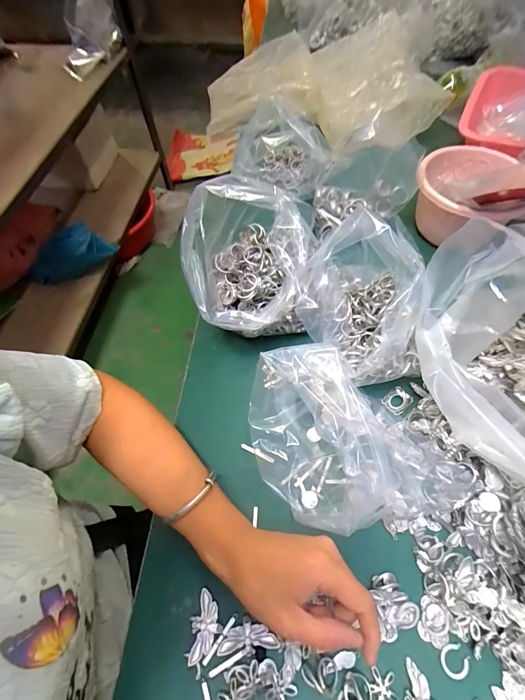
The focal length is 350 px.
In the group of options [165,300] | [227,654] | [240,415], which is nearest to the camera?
[227,654]

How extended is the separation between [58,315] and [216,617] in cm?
111.2

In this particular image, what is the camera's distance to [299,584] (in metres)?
0.234

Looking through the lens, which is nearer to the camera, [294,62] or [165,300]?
[294,62]

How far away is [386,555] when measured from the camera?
312mm

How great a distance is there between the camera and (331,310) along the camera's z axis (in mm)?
391

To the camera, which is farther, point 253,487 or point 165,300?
point 165,300

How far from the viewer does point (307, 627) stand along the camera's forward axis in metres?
0.231

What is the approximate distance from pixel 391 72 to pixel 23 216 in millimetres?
1138

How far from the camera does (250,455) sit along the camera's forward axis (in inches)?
14.09

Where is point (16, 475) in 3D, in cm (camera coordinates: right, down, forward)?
(-16.4, 8.3, 23.0)

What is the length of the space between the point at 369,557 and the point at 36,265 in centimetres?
118.7

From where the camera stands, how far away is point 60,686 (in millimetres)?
195

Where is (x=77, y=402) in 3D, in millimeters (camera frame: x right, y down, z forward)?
(-161, 46, 301)

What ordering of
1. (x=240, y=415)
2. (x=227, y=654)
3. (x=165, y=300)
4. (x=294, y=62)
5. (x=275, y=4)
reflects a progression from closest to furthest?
(x=227, y=654) < (x=240, y=415) < (x=294, y=62) < (x=275, y=4) < (x=165, y=300)

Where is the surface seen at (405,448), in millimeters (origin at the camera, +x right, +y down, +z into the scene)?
(142, 98, 343)

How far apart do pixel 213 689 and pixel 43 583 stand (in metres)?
0.167

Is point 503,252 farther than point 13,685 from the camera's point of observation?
Yes

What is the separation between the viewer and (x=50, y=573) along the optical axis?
0.209 metres

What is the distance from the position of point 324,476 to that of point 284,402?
3.40 inches

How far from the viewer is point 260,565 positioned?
248 millimetres

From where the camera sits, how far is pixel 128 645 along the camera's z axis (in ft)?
0.935

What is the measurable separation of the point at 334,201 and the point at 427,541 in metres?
0.438
